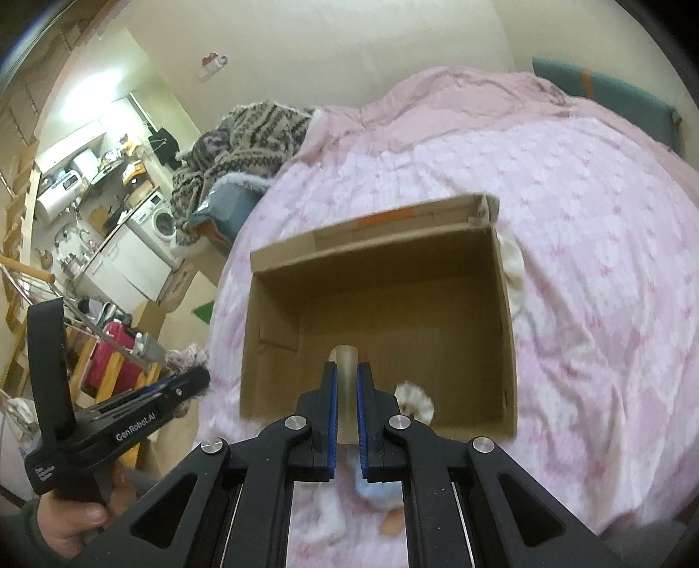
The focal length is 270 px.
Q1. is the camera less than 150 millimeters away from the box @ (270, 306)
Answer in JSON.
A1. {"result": false}

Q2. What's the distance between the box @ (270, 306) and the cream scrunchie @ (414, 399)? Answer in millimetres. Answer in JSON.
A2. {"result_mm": 217}

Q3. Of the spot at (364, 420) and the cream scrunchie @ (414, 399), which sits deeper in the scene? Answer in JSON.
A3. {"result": "cream scrunchie @ (414, 399)"}

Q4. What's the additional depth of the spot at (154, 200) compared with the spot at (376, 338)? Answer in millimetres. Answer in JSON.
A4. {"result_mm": 1963}

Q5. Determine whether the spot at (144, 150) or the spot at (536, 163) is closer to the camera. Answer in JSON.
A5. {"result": "spot at (536, 163)"}

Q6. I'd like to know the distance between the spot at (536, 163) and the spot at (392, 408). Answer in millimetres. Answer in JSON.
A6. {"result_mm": 677}

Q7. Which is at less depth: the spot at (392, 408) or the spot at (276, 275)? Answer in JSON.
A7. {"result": "spot at (392, 408)"}

